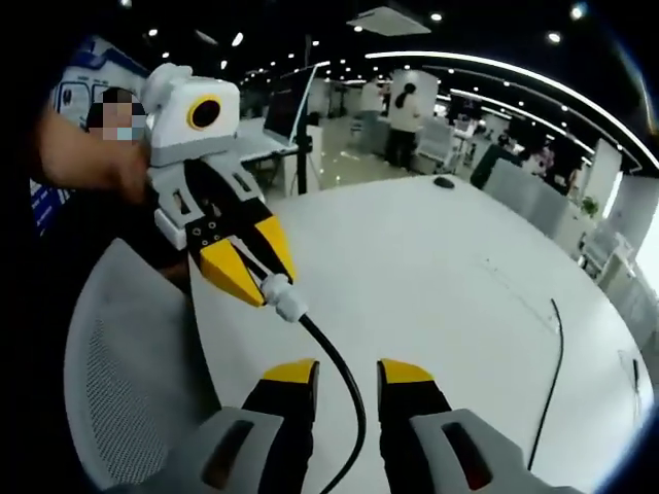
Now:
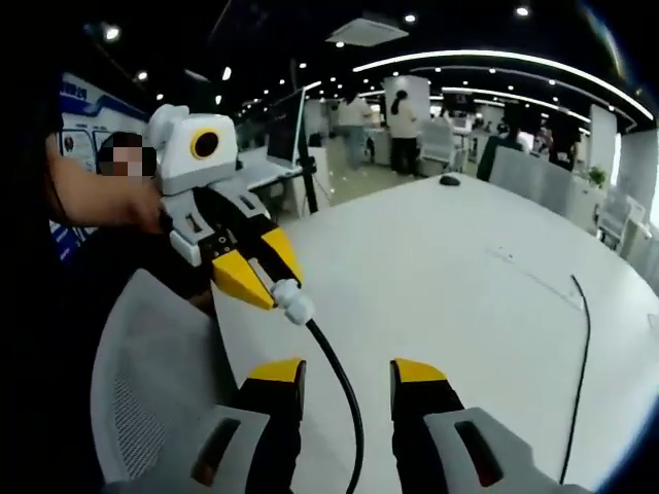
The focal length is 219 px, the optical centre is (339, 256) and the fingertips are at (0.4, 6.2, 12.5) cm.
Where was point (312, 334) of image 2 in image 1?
[307, 330]
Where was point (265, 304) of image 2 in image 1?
[253, 300]
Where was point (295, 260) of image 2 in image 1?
[287, 254]
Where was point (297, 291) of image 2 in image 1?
[287, 287]
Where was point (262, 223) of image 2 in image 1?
[256, 209]
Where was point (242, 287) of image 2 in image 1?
[229, 280]
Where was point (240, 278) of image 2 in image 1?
[228, 271]
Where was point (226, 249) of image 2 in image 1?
[215, 237]
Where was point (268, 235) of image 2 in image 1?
[262, 224]
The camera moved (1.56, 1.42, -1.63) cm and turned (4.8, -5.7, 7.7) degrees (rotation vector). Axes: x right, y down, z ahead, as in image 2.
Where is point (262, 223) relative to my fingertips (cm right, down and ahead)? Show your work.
Same point in image 1: (256, 209)
Lens distortion: small
Without the rotation = (256, 209) rotated by (-4.8, 5.7, -7.7) degrees = (277, 239)
Disparity in y = 239 - 223 = 16 px
Pixels from centre = 239 - 256 = -17 px
Depth = (focal length * move down - pixels from centre * move ahead) / disparity = (219 * 1.42 - (-17) * (-1.63)) / 16 = (310.98 - 27.71) / 16 = 283.27 / 16 = 17.7 cm
Right of the camera ≈ -6.6 cm
Down from the camera ≈ -2.7 cm
From the fingertips = (right, down, depth) - fingertips = (-6.6, -2.7, 17.7) - (0.4, 6.2, 12.5) = (-7.0, -8.9, 5.2) cm
Between the fingers? no
